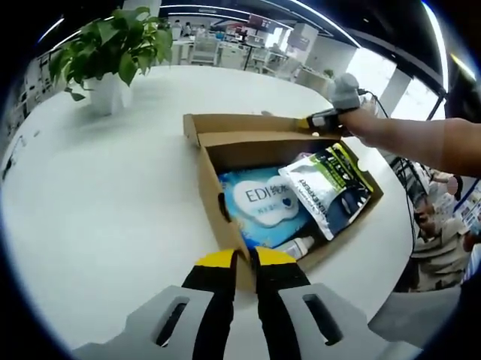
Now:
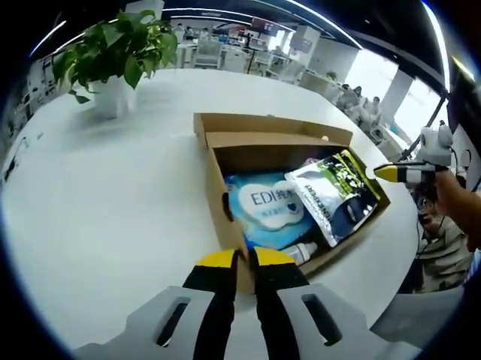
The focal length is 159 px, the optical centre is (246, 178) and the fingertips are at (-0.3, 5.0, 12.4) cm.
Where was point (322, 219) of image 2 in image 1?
[317, 213]
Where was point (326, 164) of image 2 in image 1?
[319, 158]
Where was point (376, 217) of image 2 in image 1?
[370, 208]
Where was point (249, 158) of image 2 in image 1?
[242, 155]
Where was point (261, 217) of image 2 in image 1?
[257, 214]
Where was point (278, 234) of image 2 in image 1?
[275, 230]
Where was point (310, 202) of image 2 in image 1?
[304, 196]
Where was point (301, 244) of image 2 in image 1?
[297, 238]
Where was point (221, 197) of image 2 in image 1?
[217, 197]
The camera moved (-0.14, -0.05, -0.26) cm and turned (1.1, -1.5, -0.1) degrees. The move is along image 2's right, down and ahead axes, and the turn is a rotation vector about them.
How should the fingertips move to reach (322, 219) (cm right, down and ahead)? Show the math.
Match in image 1: (317, 213)
Lens distortion: too large to triangulate
Estimated depth ≈ 17.9 cm
Right of the camera ≈ 9.6 cm
Down from the camera ≈ 5.2 cm
From the fingertips = (right, down, depth) - fingertips = (9.6, 5.2, 17.9) - (-0.3, 5.0, 12.4) = (9.9, 0.2, 5.5) cm
Is that point where the fingertips would close? no
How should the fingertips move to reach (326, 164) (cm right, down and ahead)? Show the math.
Match in image 1: (319, 158)
Lens distortion: small
Without the rotation = (319, 158) rotated by (-1.1, 1.5, 0.1) degrees = (324, 161)
Shift in y = 161 - 164 = -3 px, too small to triangulate
Estimated depth ≈ 23.2 cm
Right of the camera ≈ 12.9 cm
Down from the camera ≈ -2.3 cm
From the fingertips = (right, down, depth) - fingertips = (12.9, -2.3, 23.2) - (-0.3, 5.0, 12.4) = (13.2, -7.3, 10.8) cm
Is that point where the fingertips would close? no
